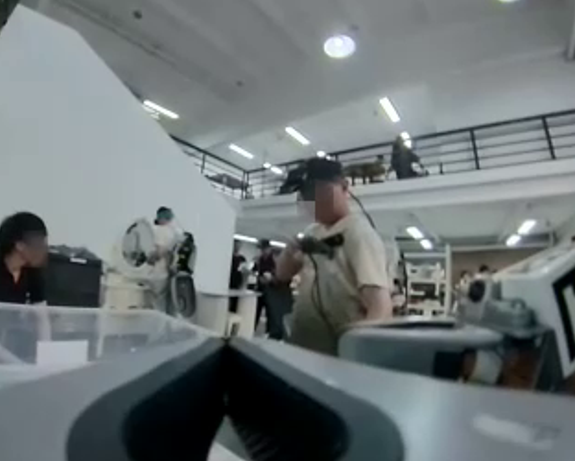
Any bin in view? Yep
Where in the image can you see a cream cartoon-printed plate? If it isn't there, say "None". None
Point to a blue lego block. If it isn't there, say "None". None
